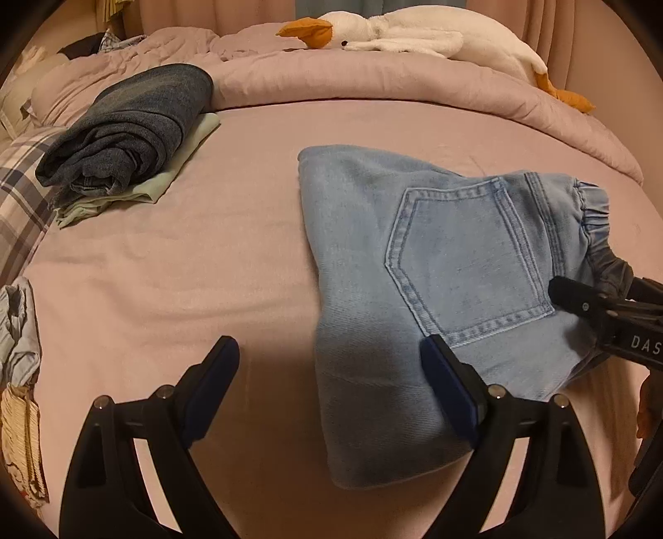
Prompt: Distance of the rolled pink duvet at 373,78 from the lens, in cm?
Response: 29.6 centimetres

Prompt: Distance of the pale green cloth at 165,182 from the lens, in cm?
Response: 21.4 centimetres

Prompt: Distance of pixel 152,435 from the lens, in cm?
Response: 4.6 centimetres

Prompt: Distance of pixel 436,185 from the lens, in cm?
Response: 14.9 centimetres

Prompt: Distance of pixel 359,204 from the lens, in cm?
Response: 14.4 centimetres

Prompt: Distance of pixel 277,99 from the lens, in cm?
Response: 31.9 centimetres

